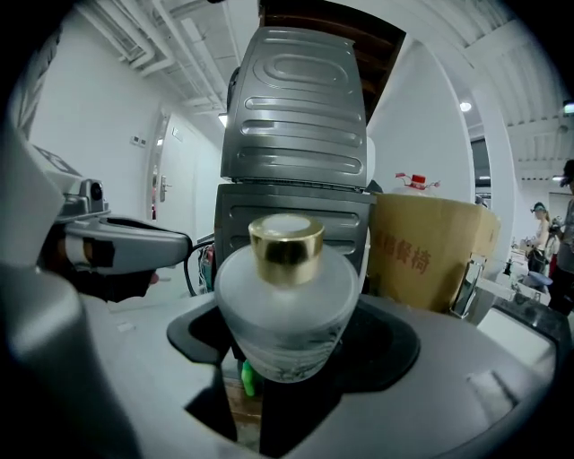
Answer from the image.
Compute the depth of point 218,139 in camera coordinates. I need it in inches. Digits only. 104.4
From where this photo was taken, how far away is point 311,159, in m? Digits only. 0.376
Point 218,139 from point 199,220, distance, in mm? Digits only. 1972
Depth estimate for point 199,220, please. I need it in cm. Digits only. 239.8
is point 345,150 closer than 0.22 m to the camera no
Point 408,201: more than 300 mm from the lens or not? yes
